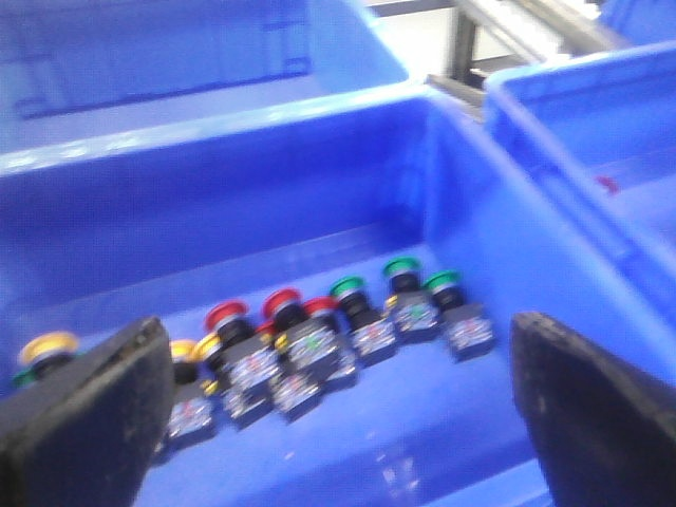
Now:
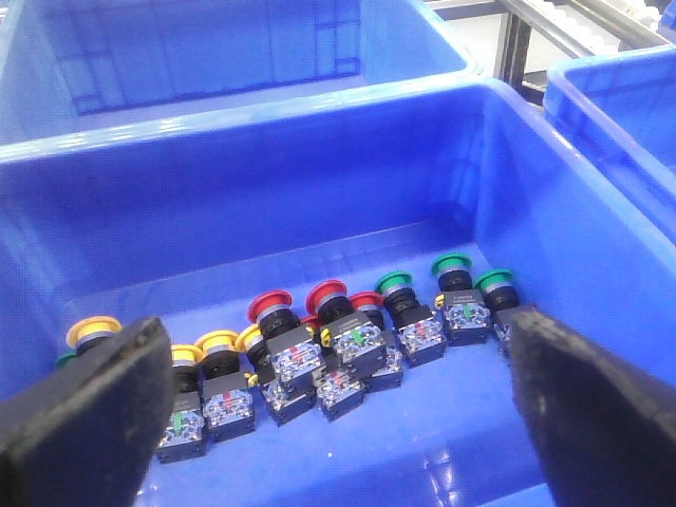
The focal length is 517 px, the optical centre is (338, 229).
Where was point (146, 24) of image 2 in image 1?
[89, 27]
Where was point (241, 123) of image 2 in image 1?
[191, 138]
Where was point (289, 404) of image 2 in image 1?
[248, 410]
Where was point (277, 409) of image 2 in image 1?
[235, 416]
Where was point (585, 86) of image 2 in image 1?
[522, 94]
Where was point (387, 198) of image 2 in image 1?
[338, 203]
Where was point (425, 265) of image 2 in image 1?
[377, 267]
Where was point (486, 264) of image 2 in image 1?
[436, 264]
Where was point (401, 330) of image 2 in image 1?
[354, 333]
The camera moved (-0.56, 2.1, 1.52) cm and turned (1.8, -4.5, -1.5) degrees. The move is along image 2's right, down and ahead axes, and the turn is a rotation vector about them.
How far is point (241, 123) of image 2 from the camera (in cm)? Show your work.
In image 1: (191, 138)
Lens distortion: small
Without the rotation = (191, 138) rotated by (-1.8, 4.5, 1.5) degrees = (237, 153)
Disparity in y = 153 − 123 = 30 px
Pixels from centre = 153 − 229 = -76 px
Depth = (focal length × move down − pixels from centre × move ahead) / disparity = (517 × 2.1 − (-76) × 1.52) / 30 = (1085.7 − (-115.52)) / 30 = 1201.22 / 30 = 40.0 cm
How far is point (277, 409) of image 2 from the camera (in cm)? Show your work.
In image 1: (235, 416)
Lens distortion: small
Without the rotation = (235, 416) rotated by (-1.8, 4.5, 1.5) degrees = (271, 430)
Disparity in y = 430 − 409 = 21 px
Pixels from centre = 430 − 229 = 201 px
Depth = (focal length × move down − pixels from centre × move ahead) / disparity = (517 × 2.1 − 201 × 1.52) / 21 = (1085.7 − 305.52) / 21 = 780.18 / 21 = 37.2 cm
